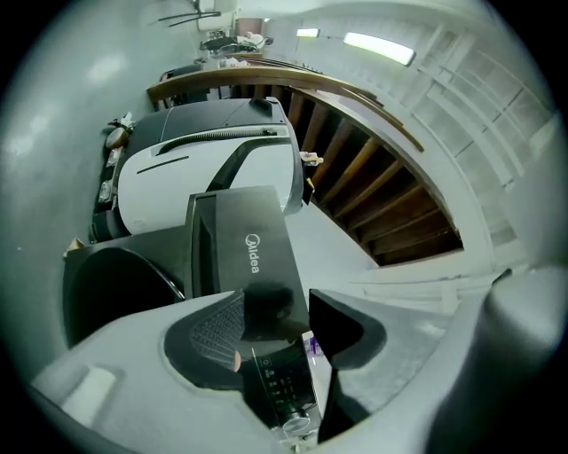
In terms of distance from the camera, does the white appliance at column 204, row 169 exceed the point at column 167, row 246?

yes

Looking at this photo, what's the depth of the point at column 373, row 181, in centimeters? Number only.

110.8

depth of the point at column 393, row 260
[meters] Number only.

1.562

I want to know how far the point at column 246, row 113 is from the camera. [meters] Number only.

0.509

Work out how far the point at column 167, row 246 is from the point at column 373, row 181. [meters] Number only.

1.491

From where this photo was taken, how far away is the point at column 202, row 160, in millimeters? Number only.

432

